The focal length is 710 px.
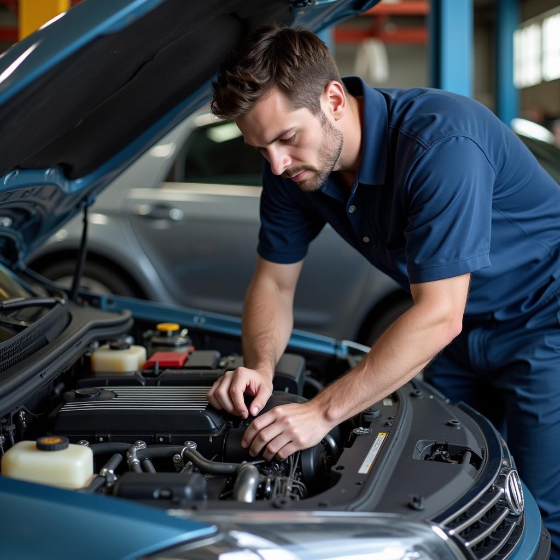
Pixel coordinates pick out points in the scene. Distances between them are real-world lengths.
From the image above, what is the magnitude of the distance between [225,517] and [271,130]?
0.82m

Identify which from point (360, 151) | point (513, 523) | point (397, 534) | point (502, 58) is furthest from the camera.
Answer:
point (502, 58)

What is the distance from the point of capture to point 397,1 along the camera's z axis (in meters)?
12.8

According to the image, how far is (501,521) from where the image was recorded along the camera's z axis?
1349 millimetres

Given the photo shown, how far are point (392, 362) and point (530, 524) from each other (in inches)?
16.6

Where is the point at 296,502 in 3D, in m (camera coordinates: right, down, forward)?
(0.03, 0.37, 1.17)

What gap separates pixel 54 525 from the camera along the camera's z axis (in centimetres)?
105

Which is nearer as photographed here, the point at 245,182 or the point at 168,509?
the point at 168,509

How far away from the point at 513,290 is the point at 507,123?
18.4ft

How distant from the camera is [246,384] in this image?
5.15 feet

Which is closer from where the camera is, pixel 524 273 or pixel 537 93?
pixel 524 273

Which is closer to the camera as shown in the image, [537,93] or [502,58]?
[502,58]

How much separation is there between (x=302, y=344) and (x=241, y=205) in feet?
5.33

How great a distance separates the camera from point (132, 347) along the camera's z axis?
6.32 ft

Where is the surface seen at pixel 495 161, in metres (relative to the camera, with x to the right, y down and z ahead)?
(0.50, -0.27, 1.63)

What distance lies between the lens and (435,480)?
130 centimetres

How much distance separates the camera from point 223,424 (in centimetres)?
152

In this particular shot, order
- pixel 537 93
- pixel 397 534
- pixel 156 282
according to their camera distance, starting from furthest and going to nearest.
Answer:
pixel 537 93 → pixel 156 282 → pixel 397 534

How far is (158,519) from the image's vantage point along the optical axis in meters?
1.04

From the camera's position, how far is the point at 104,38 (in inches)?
49.6

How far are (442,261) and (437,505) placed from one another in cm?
49

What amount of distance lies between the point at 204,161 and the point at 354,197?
217cm

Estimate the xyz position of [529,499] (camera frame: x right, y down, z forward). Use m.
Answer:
(0.54, 0.47, 1.53)
